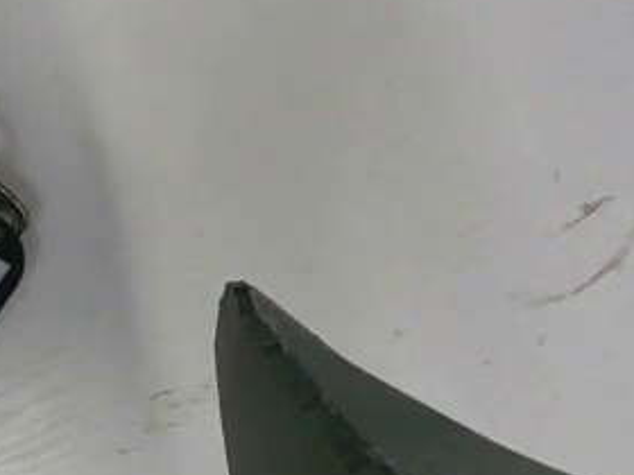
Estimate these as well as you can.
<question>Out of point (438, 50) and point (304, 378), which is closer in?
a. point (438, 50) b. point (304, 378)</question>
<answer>b</answer>
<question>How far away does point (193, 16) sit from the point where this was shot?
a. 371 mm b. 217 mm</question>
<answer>b</answer>
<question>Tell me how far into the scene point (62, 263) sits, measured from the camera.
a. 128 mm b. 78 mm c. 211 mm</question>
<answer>c</answer>
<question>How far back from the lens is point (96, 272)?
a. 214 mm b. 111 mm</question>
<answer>a</answer>
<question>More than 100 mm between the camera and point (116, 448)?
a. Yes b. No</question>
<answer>a</answer>
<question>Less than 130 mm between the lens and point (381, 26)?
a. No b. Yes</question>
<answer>a</answer>
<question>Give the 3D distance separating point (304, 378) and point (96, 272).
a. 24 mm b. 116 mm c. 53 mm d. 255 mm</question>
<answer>b</answer>
